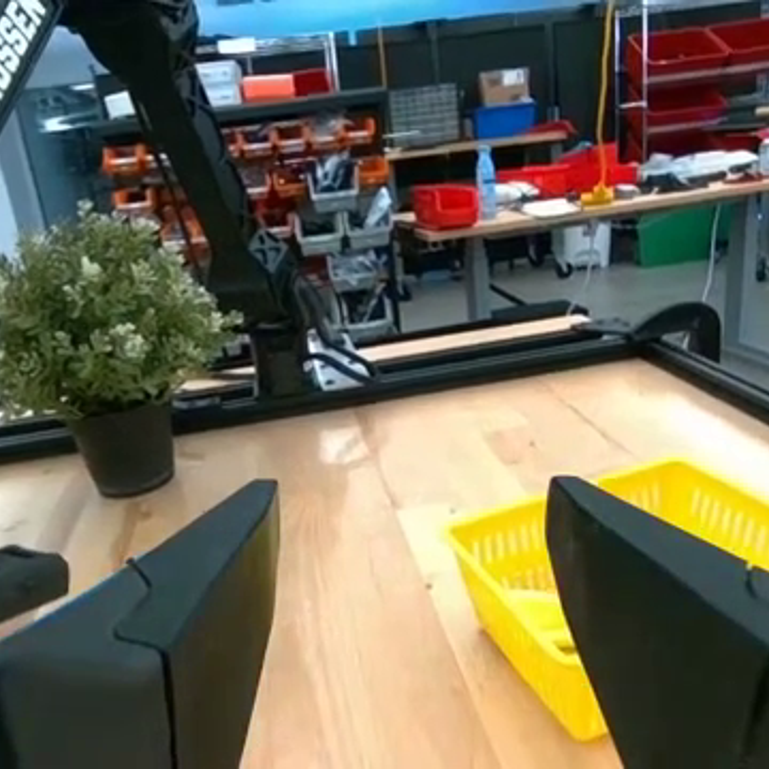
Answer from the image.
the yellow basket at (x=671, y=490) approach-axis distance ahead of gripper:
242 mm
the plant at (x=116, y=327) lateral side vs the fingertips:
Left
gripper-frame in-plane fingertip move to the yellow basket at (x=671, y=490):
171 mm right, 132 mm down
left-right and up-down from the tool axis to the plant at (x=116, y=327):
167 mm left, 71 mm down
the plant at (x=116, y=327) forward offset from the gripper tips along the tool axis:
356 mm
